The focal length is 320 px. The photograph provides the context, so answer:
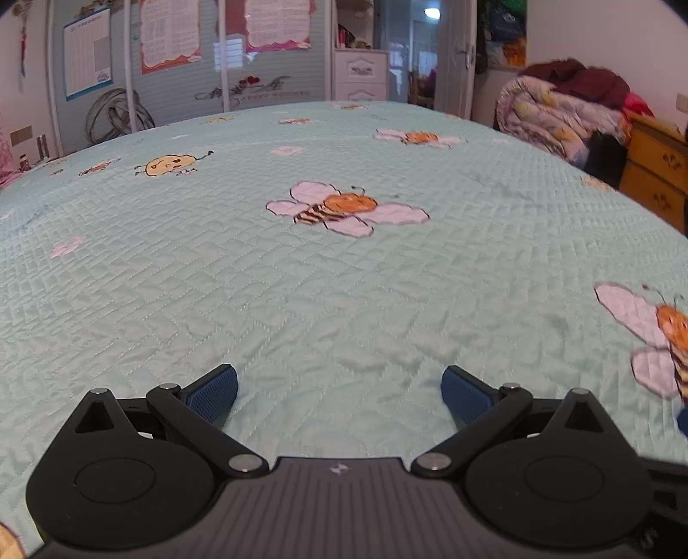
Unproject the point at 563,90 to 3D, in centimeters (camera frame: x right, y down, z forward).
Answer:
(85.7, -76.2, 80.2)

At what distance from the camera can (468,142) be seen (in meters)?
0.435

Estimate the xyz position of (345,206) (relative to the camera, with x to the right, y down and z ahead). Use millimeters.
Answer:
(6, -63, 231)

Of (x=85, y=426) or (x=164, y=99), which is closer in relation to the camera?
(x=85, y=426)

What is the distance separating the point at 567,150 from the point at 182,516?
1266mm

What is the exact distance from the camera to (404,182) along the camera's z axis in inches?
10.76

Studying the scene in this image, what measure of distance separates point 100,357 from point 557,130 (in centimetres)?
132.5

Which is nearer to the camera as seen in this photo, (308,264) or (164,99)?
(308,264)

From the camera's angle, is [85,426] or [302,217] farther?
[302,217]

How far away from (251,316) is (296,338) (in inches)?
1.02

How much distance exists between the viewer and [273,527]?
42mm

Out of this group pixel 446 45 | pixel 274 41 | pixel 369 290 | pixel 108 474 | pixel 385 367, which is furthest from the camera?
pixel 446 45

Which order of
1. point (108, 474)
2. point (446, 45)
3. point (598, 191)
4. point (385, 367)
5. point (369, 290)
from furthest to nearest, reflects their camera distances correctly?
point (446, 45) → point (598, 191) → point (369, 290) → point (385, 367) → point (108, 474)

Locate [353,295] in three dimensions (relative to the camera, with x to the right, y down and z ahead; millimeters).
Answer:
(7, 2, 155)

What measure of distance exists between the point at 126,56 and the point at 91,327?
2.233 metres

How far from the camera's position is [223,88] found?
5.261 feet

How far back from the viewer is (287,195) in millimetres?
249

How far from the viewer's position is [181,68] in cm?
145.1

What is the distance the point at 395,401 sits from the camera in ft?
0.359

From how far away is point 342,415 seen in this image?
106 mm

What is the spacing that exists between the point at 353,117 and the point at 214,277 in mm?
506

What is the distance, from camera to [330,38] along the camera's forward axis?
59.77 inches

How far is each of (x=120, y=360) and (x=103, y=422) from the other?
55 millimetres
